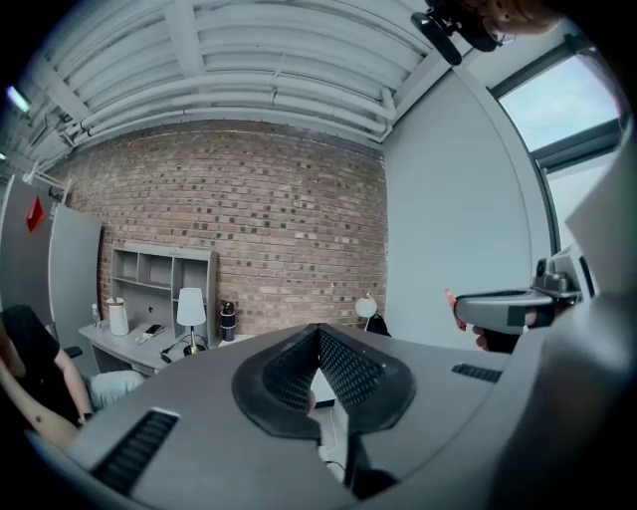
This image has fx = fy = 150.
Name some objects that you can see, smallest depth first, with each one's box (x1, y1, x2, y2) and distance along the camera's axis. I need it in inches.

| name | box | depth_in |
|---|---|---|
| white table lamp | [177, 288, 206, 356] | 22.9 |
| white table lamp | [355, 292, 377, 331] | 32.9 |

